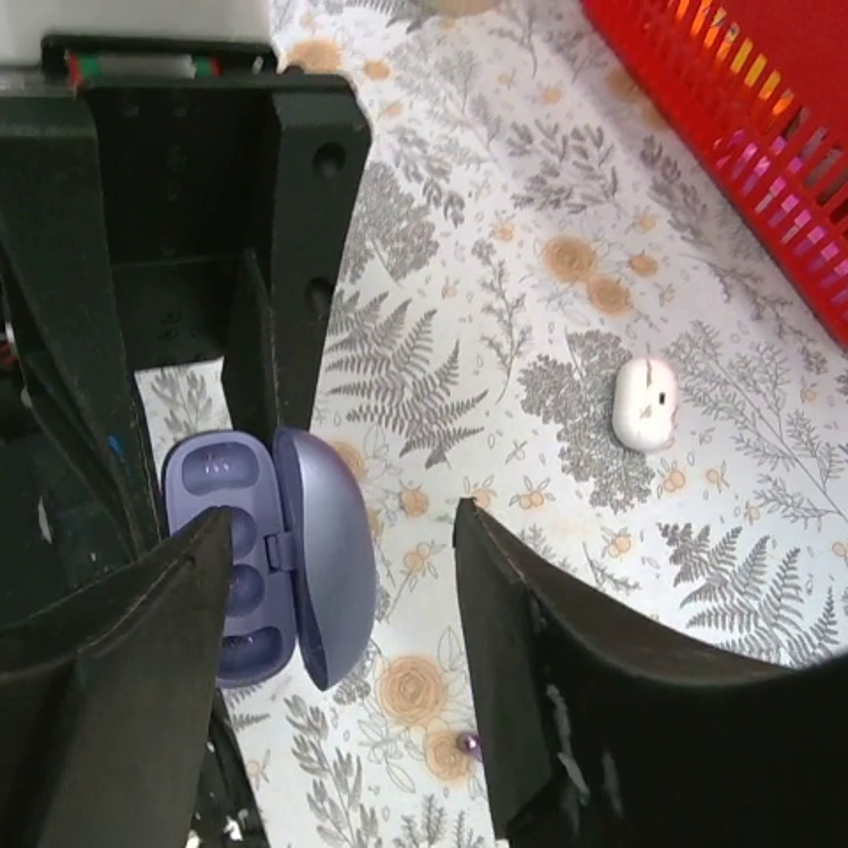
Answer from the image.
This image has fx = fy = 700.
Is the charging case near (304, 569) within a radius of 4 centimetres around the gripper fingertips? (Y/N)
Y
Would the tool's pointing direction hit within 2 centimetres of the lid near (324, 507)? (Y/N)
Y
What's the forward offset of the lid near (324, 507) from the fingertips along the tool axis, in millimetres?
Approximately 7 millimetres.
